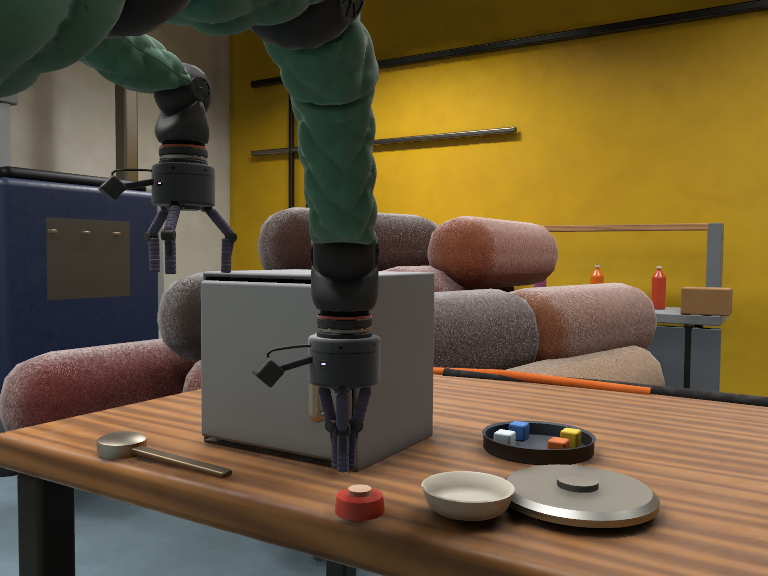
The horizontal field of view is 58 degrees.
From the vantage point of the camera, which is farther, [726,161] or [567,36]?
[567,36]

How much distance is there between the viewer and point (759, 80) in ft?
18.247

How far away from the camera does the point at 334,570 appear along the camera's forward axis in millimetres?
1954

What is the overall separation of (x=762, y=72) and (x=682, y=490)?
18.670 feet

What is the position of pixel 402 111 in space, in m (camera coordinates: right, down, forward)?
(0.193, -1.845, 7.240)

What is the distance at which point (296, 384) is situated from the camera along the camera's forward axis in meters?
1.012

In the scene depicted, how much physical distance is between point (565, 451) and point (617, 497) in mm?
199

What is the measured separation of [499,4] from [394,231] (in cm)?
385.5

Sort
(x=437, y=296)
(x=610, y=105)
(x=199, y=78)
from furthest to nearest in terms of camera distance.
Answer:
(x=610, y=105)
(x=437, y=296)
(x=199, y=78)

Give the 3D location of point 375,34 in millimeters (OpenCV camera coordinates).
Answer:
(-90, -2699, 7373)

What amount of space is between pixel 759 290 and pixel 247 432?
560.1cm

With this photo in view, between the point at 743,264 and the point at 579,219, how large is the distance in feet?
4.603

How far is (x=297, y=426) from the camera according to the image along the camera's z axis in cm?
101.4

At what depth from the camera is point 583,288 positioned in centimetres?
367.5

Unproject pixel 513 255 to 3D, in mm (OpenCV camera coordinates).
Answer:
(709, -178, 3792)

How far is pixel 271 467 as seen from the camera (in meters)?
1.003

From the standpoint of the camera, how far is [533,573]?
0.694 meters

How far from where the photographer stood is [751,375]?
5.670 m

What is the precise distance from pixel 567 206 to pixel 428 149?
1575mm

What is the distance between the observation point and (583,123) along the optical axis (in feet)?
20.632

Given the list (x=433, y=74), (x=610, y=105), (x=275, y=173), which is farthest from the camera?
(x=275, y=173)

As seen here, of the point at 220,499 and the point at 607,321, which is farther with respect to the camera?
the point at 607,321

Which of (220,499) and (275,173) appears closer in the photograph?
(220,499)
